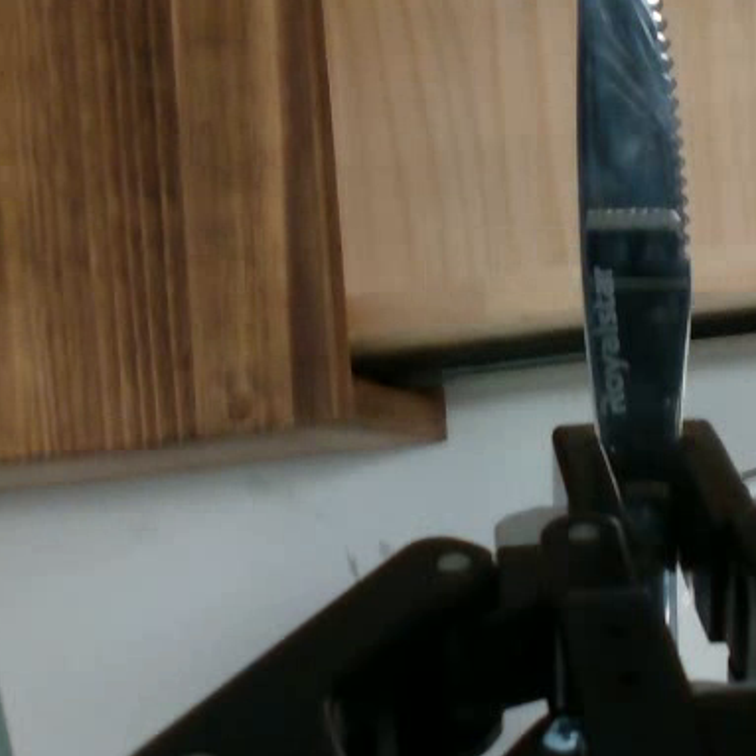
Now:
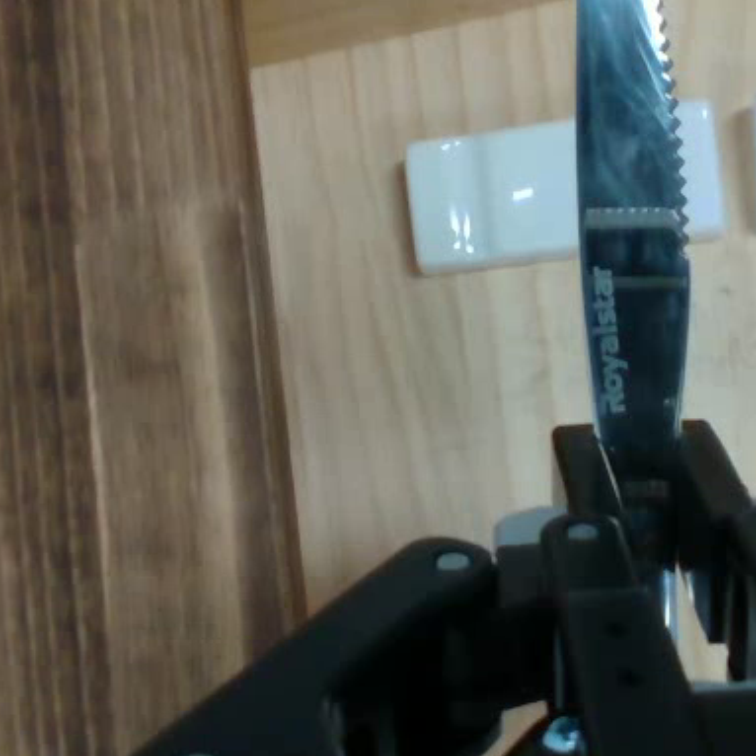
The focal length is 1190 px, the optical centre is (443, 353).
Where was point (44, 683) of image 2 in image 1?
[127, 142]
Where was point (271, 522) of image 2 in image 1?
[304, 16]
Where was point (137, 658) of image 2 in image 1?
[198, 120]
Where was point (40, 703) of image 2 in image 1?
[123, 156]
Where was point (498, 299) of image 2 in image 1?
out of view
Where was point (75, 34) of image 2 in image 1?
out of view
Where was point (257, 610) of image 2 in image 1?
[291, 81]
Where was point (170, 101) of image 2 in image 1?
out of view
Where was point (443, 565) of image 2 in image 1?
on the gripper
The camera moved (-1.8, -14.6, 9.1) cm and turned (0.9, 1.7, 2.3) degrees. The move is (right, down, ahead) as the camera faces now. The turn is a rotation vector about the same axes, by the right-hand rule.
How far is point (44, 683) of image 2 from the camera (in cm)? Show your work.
Match in image 1: (127, 142)
Lens distortion: small
With the camera's turn undone = (127, 142) rotated by (-0.9, -1.7, -2.3) degrees = (82, 173)
Disparity in y = 173 - 683 = -510 px
Pixels from centre = 173 - 353 = -180 px
Depth = (focal length × move down - pixels from centre × move ahead) / disparity = (1190 × (-14.6) - (-180) × 9.1) / (-510) = (-17374 - (-1638)) / (-510) = -15736 / (-510) = 30.9 cm
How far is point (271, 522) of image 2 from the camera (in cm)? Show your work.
Match in image 1: (304, 16)
Lens distortion: small
With the camera's turn undone = (304, 16) rotated by (-0.9, -1.7, -2.3) degrees = (256, 41)
Disparity in y = 41 - 522 = -481 px
Pixels from centre = 41 - 353 = -312 px
Depth = (focal length × move down - pixels from centre × move ahead) / disparity = (1190 × (-14.6) - (-312) × 9.1) / (-481) = (-17374 - (-2839.2)) / (-481) = -14534.8 / (-481) = 30.2 cm
